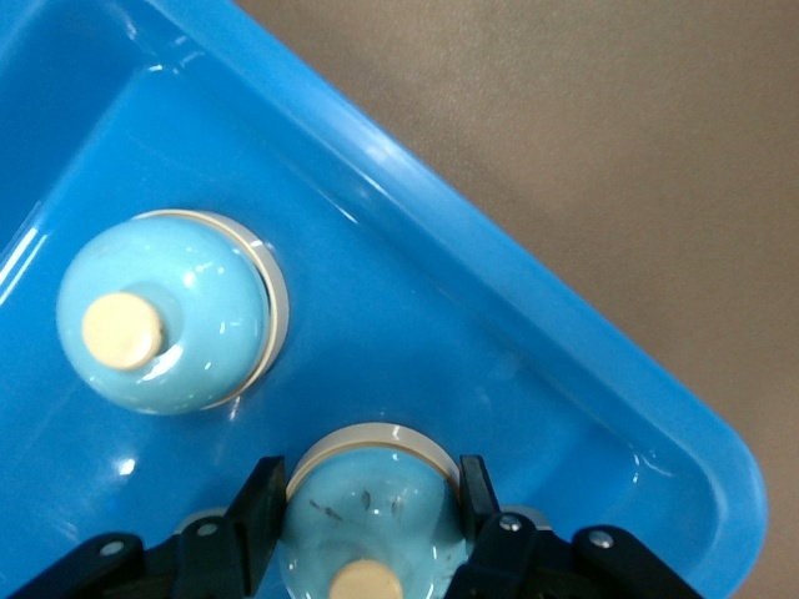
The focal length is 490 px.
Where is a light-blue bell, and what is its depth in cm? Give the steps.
Position in the image: (370, 512)
Opposite edges: (286, 511), (458, 511)
Apparent span = 458 - 286 = 172 px
Actual span ≈ 5.0 cm
Distance from the camera = focal length * actual span / apparent span = 490 * 5.0 / 172 = 14.2 cm
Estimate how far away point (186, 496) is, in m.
0.172
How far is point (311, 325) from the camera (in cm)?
16.3
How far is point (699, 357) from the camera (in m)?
0.163
